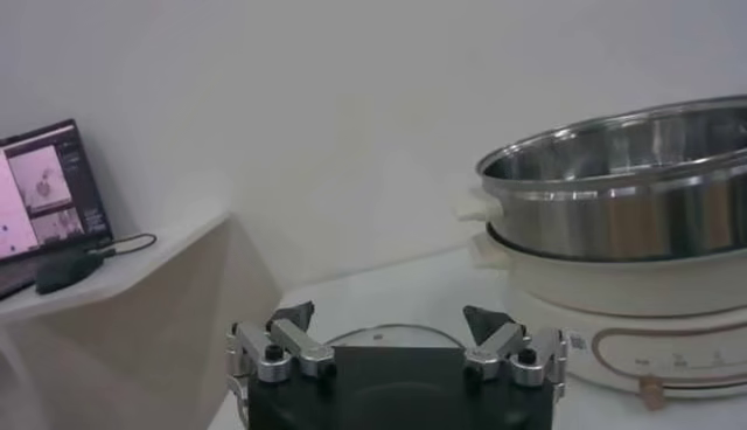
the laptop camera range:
79.6 cm.
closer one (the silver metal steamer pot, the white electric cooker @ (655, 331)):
The silver metal steamer pot.
